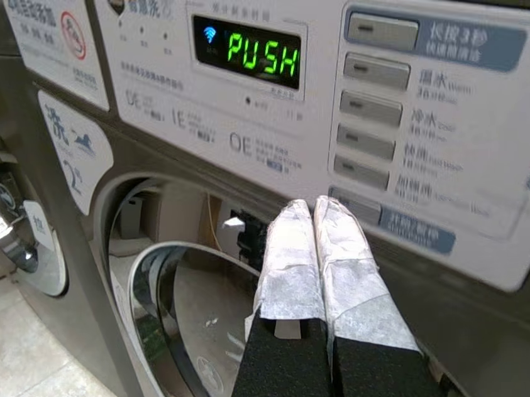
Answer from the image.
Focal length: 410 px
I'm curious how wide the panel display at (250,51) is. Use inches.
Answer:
0.9 in
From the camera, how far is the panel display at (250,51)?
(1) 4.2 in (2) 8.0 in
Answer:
(2) 8.0 in
